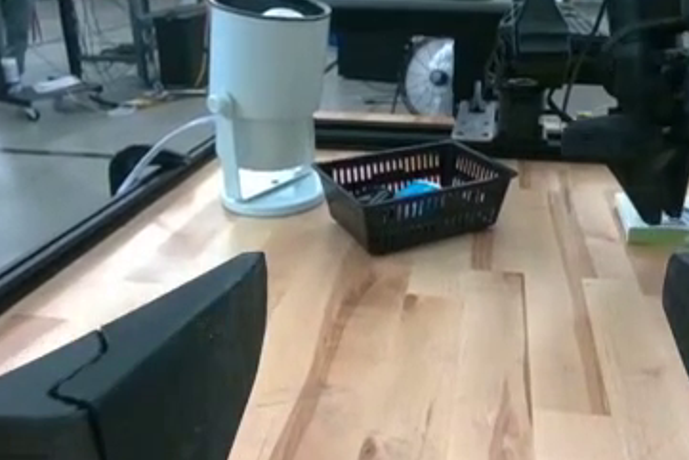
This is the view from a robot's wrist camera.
- forward distance from the fingertips along the tool axis to the black basket seen at <394, 224> (cm): 30.5
- hand lateral shift for the black basket seen at <394, 224> (cm): left by 2.6
